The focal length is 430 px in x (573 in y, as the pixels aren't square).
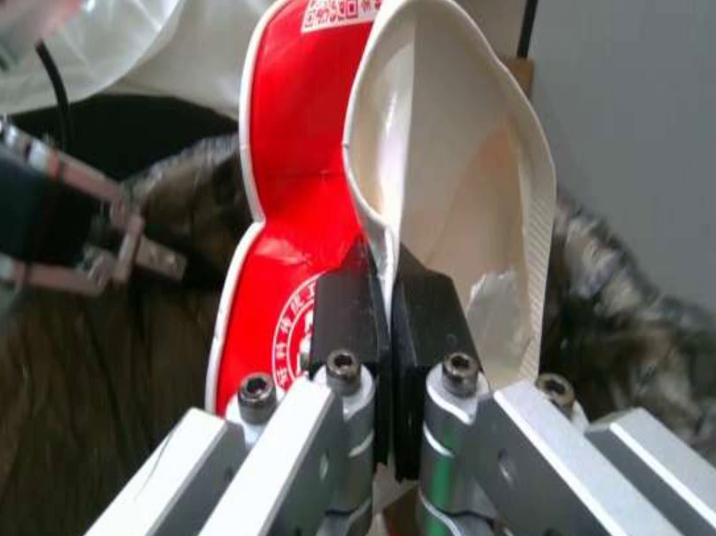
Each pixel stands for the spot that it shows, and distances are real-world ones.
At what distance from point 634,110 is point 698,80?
85 millimetres

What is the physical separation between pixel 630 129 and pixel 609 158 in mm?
47

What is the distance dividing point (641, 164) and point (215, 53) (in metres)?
0.764

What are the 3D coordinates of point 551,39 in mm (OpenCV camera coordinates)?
(348, -310, 774)

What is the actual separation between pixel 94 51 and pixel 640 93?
837 mm

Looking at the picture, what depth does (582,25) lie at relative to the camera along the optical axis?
73.3cm

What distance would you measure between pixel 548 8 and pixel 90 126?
798 millimetres

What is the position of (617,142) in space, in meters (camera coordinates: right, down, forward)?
(0.440, -0.160, 0.736)

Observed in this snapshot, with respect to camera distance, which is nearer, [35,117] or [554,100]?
[35,117]

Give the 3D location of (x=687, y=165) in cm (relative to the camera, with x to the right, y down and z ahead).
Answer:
(51.0, -12.0, 67.4)

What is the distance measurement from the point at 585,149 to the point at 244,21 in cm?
65.8

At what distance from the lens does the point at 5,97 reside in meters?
0.555

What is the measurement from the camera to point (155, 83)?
0.712 m

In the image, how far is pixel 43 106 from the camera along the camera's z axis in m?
0.594

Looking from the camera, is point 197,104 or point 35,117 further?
point 197,104

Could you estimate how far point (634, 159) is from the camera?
723 mm

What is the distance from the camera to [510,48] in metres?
0.832

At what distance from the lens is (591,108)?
752 mm

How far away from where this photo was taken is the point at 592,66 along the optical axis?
736mm

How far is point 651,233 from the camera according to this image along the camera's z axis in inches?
28.77

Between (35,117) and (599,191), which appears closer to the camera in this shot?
(35,117)
